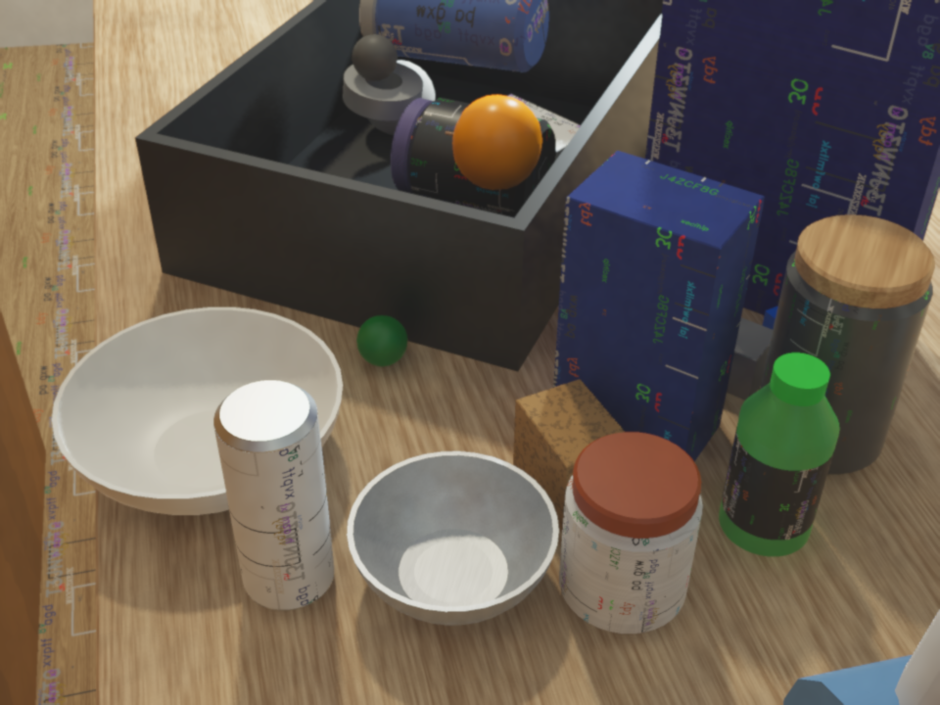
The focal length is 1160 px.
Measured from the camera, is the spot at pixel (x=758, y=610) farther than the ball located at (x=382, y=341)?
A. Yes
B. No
B
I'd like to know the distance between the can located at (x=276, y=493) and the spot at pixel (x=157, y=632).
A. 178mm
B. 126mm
B
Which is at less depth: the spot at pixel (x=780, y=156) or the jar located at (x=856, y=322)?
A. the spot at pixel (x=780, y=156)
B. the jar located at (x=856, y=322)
B
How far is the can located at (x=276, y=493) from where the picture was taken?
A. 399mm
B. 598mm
B
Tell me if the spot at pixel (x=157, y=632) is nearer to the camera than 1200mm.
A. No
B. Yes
B
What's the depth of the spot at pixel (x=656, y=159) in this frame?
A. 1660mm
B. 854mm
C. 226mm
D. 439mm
B
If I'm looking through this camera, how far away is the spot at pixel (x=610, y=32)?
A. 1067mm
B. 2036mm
A
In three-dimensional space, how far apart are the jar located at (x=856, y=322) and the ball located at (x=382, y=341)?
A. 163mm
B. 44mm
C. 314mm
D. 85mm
C
